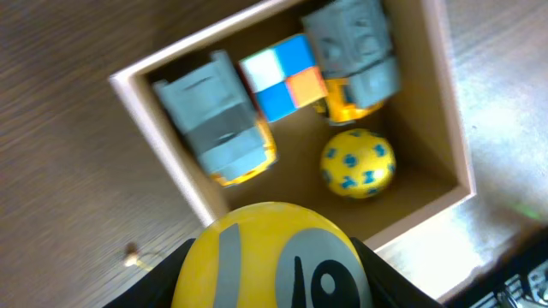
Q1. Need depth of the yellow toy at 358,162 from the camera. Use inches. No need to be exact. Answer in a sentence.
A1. Looking through the camera, the yellow toy at 358,162 is about 9 in away.

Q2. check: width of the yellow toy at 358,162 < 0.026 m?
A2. No.

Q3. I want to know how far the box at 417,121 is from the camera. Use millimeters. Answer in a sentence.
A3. Relative to the camera, the box at 417,121 sits at a depth of 234 mm.

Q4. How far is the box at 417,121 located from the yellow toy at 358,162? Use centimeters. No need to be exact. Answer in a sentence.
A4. The yellow toy at 358,162 lies at a distance from the box at 417,121 of about 6 cm.

